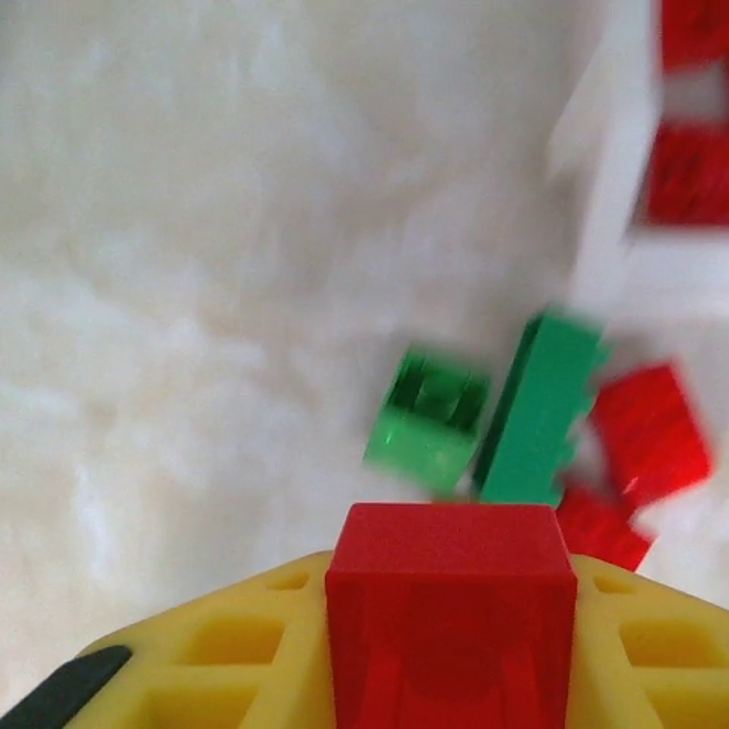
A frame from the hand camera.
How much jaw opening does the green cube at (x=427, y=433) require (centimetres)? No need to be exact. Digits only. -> 3
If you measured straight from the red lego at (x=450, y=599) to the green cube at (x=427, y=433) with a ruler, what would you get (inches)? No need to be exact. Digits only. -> 4
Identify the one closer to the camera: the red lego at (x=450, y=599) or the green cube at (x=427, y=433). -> red lego
